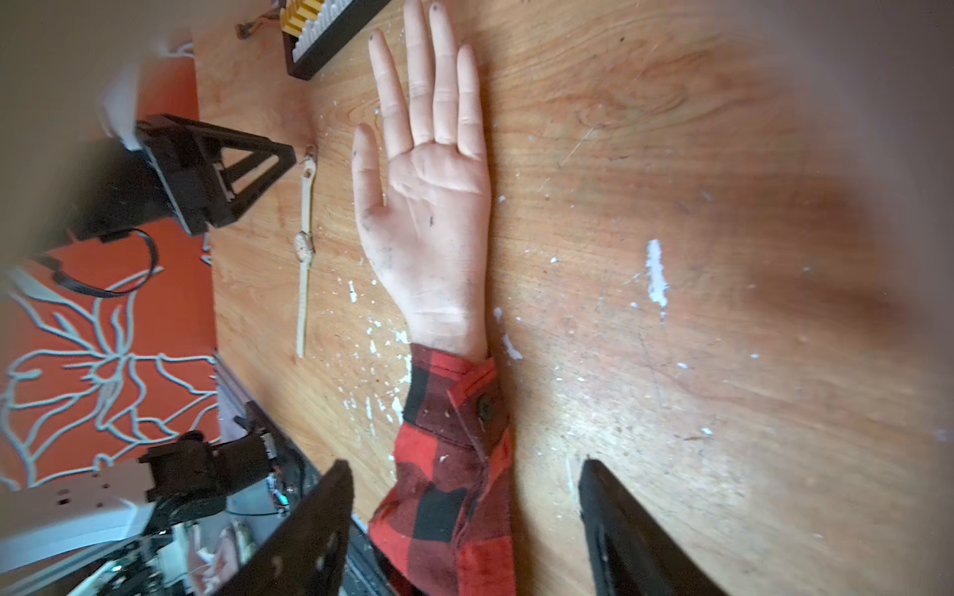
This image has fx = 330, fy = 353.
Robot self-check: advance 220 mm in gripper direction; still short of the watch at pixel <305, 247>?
yes

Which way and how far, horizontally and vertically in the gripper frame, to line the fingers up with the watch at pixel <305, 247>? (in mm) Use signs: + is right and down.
[-181, 37]

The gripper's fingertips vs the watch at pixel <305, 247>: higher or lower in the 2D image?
lower

